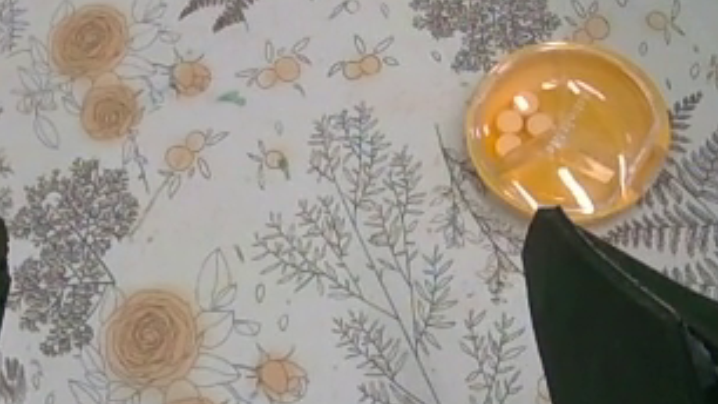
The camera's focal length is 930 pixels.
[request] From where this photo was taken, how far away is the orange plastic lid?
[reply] 35 cm
